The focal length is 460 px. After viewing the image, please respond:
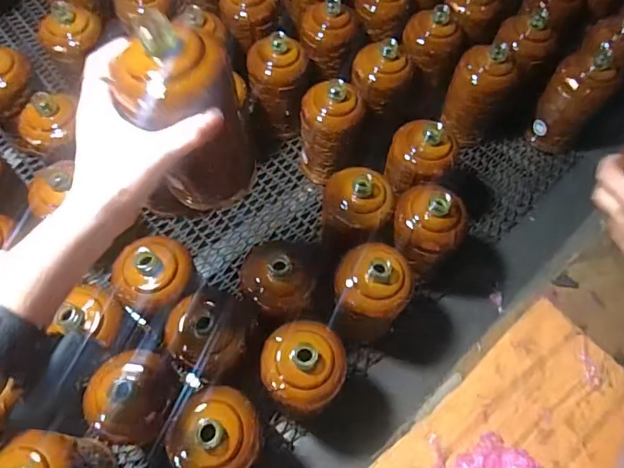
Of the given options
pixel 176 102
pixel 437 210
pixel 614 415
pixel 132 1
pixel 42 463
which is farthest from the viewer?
pixel 132 1

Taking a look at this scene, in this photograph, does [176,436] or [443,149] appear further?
[443,149]

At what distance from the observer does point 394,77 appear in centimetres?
70.3

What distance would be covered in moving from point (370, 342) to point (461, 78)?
1.409ft

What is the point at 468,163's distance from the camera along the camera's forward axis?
817mm

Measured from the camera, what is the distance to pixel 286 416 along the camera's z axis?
2.031 ft

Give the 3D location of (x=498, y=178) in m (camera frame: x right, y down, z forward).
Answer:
(0.324, -0.097, 0.810)

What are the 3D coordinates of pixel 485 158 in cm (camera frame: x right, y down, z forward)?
(30.9, -13.3, 82.6)

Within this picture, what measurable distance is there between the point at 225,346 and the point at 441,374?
12.76 inches

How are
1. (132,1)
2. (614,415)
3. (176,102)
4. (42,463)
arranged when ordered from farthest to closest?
1. (132,1)
2. (614,415)
3. (42,463)
4. (176,102)

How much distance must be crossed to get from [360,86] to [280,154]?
0.183m

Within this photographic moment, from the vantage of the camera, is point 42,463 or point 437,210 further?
point 437,210

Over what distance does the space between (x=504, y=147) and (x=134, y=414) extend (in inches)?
28.85

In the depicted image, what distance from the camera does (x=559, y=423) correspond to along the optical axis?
63.3 centimetres

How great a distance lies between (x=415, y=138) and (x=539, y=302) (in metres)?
0.307

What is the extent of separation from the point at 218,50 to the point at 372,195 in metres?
0.285

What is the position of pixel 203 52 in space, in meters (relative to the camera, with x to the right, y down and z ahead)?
(-0.082, -0.138, 0.353)

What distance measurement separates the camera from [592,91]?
0.700 metres

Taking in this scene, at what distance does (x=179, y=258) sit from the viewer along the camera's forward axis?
1.772ft

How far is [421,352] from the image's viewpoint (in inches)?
26.26

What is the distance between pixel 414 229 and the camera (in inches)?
22.88

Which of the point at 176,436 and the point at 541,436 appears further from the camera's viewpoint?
the point at 541,436

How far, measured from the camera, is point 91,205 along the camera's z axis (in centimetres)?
33.9
